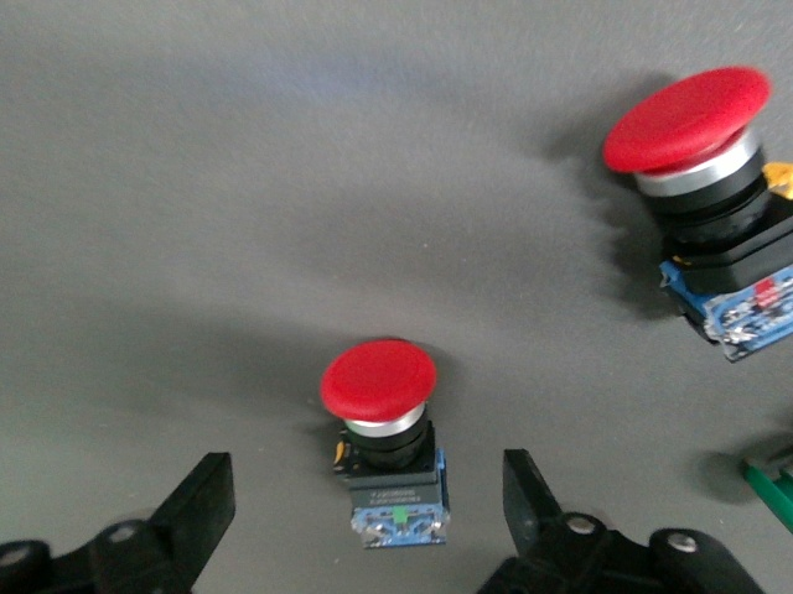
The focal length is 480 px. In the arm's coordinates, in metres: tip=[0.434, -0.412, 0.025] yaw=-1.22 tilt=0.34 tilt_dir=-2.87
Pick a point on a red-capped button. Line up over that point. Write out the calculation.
Red-capped button: at (385, 443)
Going straight down, the gripper lands at: (370, 480)
Gap right in the picture ≈ 0.005 m
Gap up in the picture ≈ 0.015 m
Picture right, in the arm's axes = (cos(yaw), sin(yaw)) = (cos(-1.22), sin(-1.22)) = (0.344, -0.939)
Picture up, in the arm's axes = (-sin(yaw), cos(yaw)) = (0.939, 0.344)
Move = gap right * picture right + gap up * picture up = 0.005 * (0.344, -0.939) + 0.015 * (0.939, 0.344) = (0.016, 0.000) m
Target = tip + move = (0.434, -0.412) + (0.016, 0.000) = (0.450, -0.412) m
Length of the move = sqrt(0.016^2 + 0.000^2) = 0.016 m
Lined up to begin with (within 0.02 m)? 0.016 < 0.02, so yes
